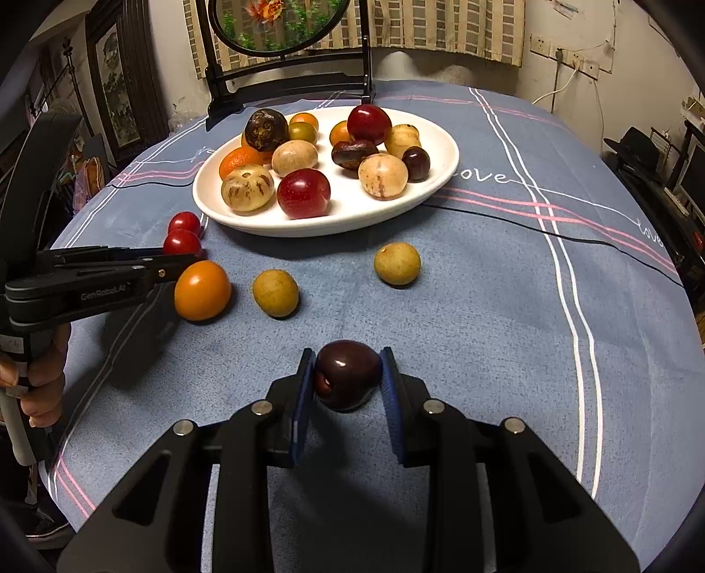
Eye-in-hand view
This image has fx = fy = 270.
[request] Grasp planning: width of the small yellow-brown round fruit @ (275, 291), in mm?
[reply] 28
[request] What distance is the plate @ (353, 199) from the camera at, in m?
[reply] 0.212
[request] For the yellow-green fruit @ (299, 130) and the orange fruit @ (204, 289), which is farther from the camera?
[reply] yellow-green fruit
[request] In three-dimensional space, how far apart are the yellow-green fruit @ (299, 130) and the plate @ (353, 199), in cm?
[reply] 11.5
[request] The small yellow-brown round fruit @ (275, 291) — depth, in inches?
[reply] 5.6
